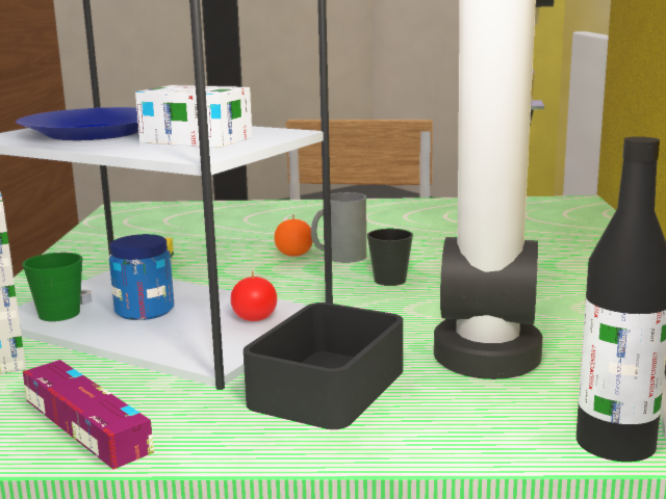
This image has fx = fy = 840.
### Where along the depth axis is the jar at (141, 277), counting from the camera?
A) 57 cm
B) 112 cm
B

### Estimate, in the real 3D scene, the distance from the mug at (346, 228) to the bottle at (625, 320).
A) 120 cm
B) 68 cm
B

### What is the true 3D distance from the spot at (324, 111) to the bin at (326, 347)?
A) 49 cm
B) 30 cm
B

